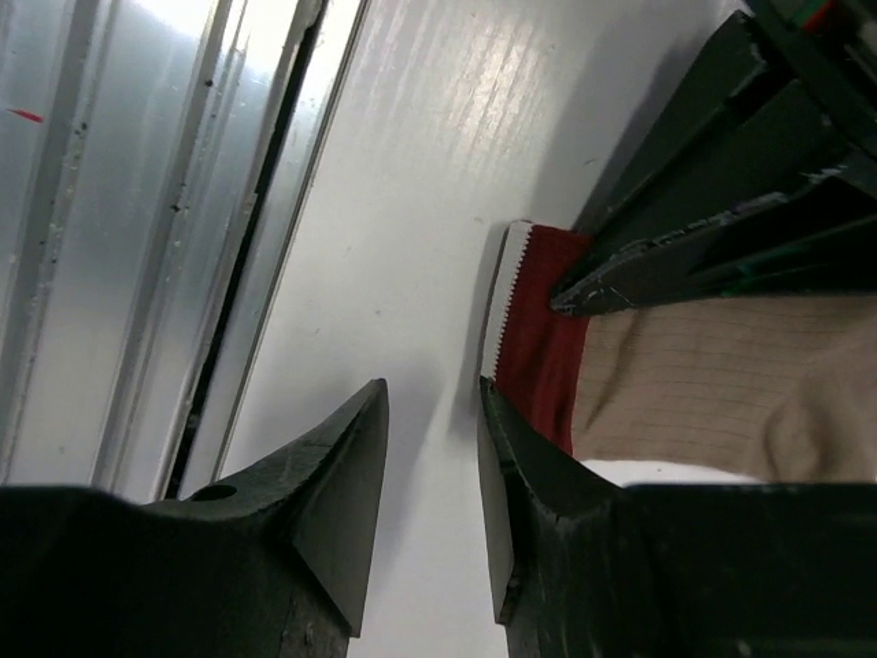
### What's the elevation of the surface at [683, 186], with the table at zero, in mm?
Approx. 48 mm

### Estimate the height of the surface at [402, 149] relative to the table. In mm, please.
Approx. 0 mm

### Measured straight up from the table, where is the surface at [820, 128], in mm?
Approx. 77 mm

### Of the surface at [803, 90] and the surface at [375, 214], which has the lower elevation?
The surface at [375, 214]

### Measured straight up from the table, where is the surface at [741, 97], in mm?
Approx. 53 mm

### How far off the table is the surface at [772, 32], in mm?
Approx. 56 mm

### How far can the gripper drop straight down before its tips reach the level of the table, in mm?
Approx. 28 mm

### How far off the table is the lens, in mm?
Approx. 163 mm

